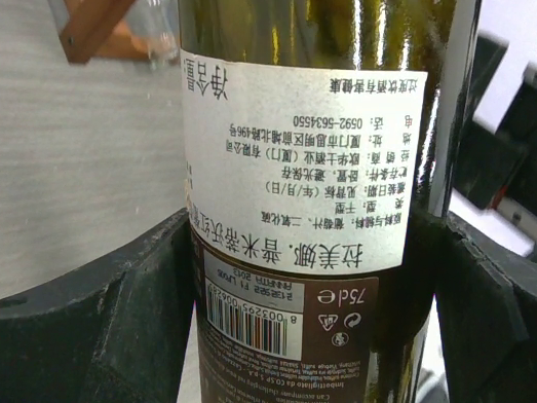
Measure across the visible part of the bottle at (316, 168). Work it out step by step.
Actual size: about 6.4 cm
Opposite edges: (187, 168), (451, 168)
Size in the image = 451 - 187 = 264 px
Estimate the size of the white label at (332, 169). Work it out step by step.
Actual size: about 5.3 cm
Opposite edges: (187, 157), (412, 177)
Size in the image = sqrt((412 - 187)^2 + (177 - 157)^2) = 226 px
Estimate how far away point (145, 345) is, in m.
0.105
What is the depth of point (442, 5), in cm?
9.0
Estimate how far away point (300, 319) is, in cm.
10.1
